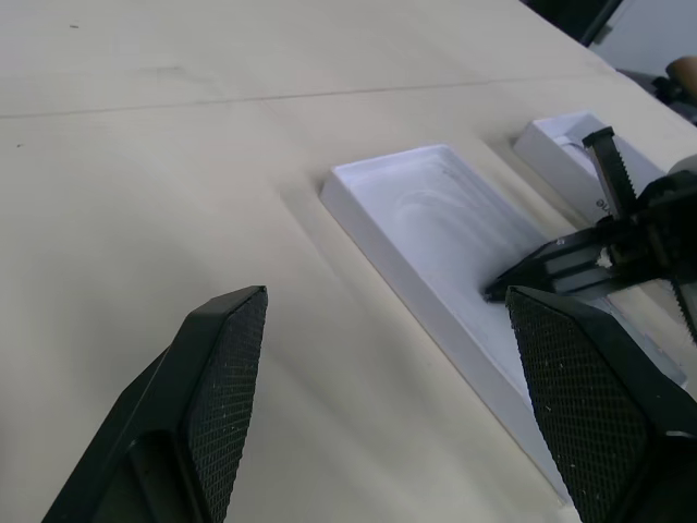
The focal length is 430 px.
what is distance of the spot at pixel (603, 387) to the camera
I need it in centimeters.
6.5 centimeters, roughly.
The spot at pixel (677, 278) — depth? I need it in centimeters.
Maybe 18.7 centimeters.
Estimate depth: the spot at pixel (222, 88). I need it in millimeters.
I'd say 277 millimeters.
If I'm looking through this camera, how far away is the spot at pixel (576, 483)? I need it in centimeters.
Estimated at 7.3 centimeters.
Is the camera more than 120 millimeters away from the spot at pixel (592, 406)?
no
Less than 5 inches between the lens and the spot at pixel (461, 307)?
no
